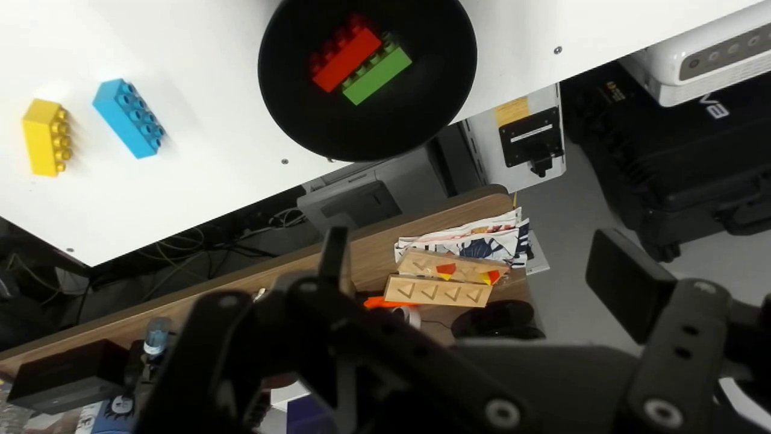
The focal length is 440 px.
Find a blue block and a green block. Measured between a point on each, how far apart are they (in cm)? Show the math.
Blue block: pixel (128, 121), depth ≈ 38.1 cm
Green block: pixel (378, 75), depth ≈ 38.0 cm
Offset across the image ≈ 21.9 cm
Depth offset = 38.1 - 38.0 = 0.1 cm
Straight-line distance = √(offset across the image² + depth offset²) = √(21.9² + 0.1²) = 21.9 cm
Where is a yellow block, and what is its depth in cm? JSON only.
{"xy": [42, 138], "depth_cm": 38.1}
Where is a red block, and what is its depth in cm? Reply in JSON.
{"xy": [346, 61], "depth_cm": 36.4}
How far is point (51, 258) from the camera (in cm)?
157.3
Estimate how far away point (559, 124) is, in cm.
105.7
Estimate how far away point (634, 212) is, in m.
1.182
